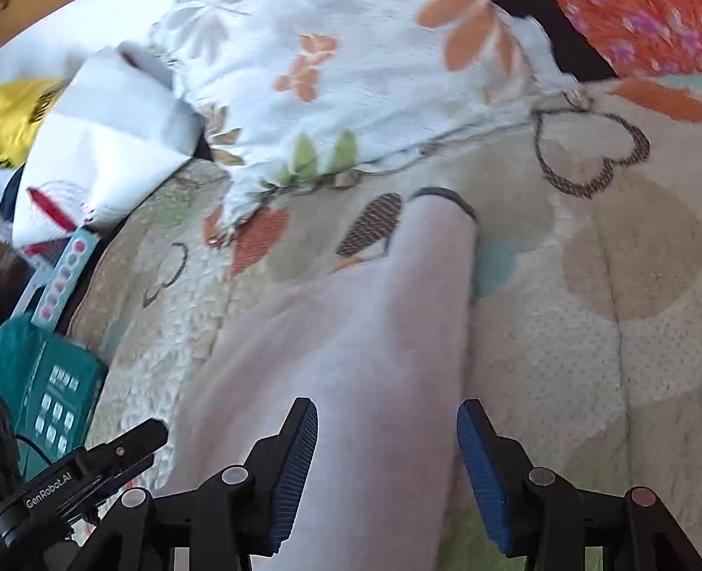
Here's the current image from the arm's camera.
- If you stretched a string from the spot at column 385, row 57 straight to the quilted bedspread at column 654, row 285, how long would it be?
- 280 mm
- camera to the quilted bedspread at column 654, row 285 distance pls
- 147 mm
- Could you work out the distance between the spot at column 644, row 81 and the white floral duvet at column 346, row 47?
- 310 mm
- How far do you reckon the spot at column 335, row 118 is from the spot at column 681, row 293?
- 325 mm
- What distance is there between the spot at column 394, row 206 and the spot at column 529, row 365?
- 187 mm
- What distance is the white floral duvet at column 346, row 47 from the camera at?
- 284 mm
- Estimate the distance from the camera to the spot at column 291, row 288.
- 313 mm
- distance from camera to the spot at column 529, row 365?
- 168 mm
